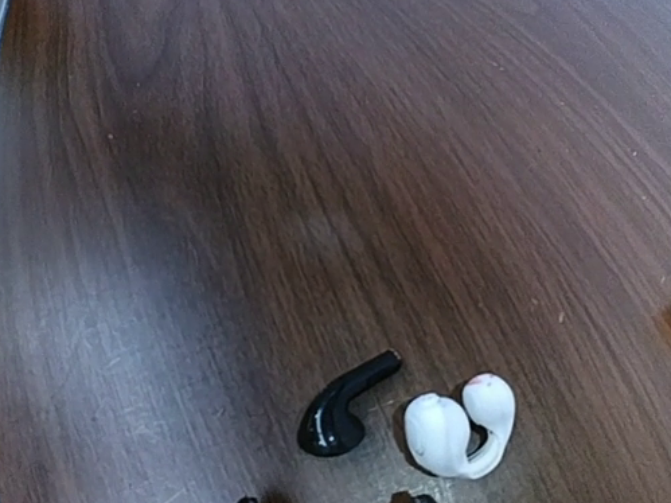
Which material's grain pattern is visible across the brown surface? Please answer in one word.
Wood
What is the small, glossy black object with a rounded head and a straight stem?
A black wireless earbud
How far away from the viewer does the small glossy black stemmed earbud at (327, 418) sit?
10.2 cm
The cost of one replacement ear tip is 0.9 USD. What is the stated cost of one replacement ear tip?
The stated cost of one replacement ear tip is 0.9 USD.
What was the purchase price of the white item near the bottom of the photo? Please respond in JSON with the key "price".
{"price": "cannot be determined from the photo"}
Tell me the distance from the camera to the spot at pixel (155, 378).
10.8 cm
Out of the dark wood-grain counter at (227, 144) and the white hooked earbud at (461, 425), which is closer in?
the white hooked earbud
